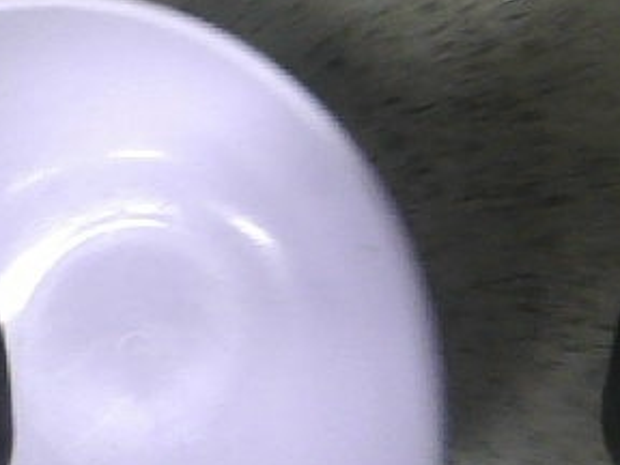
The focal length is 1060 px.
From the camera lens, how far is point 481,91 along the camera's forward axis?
228mm

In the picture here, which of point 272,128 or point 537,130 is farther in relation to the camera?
point 537,130

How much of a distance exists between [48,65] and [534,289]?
0.109 m

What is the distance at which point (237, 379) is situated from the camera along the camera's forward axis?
223 millimetres

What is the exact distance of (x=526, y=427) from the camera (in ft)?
0.736

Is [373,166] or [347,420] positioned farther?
[373,166]

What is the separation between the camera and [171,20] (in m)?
0.187

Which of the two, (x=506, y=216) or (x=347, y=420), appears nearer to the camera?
(x=347, y=420)

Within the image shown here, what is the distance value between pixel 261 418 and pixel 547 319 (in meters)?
0.062

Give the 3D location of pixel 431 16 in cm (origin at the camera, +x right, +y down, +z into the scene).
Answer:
(2.7, -4.7, 23.0)

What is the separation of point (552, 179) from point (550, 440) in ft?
0.172

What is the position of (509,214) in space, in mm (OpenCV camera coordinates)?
(42, -4, 226)

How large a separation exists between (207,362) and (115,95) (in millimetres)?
58

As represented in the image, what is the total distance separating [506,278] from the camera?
226 millimetres

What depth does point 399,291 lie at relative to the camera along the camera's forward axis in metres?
0.177

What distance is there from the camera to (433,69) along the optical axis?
230 mm

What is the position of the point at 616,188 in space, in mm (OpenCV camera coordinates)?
(63, -9, 222)

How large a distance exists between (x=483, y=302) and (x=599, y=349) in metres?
0.025

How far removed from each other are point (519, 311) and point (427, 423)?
2.39 inches

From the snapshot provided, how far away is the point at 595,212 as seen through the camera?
0.732ft

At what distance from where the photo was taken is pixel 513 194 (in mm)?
226
